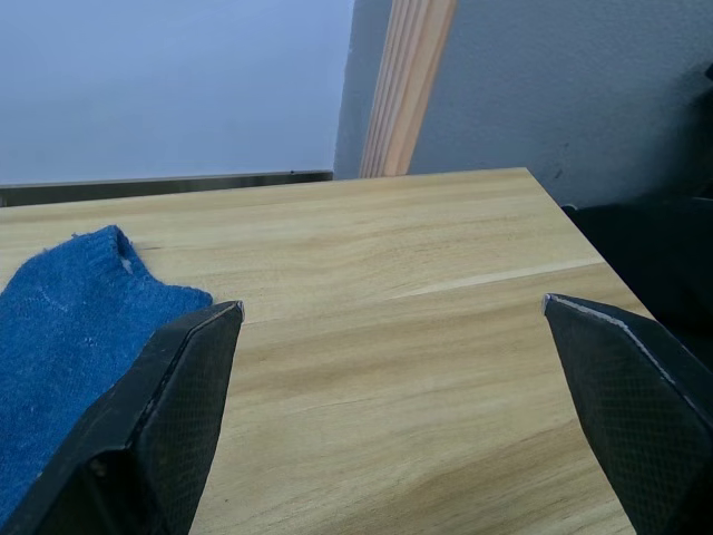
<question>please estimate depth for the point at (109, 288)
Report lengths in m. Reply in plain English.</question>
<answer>The distance from the camera to the point at (109, 288) is 0.213 meters.</answer>
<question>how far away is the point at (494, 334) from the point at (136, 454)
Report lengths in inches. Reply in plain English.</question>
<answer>The actual distance between the point at (136, 454) and the point at (494, 334) is close to 7.7 inches.</answer>
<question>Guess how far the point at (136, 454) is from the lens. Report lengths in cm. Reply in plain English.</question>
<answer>Measured from the camera, the point at (136, 454) is 5.8 centimeters away.</answer>
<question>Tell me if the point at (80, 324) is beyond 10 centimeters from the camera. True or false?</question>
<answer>true</answer>
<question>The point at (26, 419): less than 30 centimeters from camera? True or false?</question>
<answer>true</answer>
